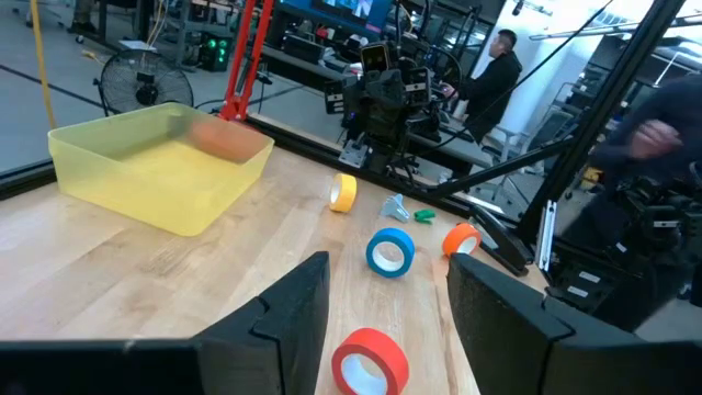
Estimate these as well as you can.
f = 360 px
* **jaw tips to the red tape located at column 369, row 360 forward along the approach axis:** 14.5 cm.
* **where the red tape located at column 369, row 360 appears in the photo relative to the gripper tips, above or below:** Below.
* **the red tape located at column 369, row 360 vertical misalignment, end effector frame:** 17.9 cm down.
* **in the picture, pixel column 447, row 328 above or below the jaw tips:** Below.
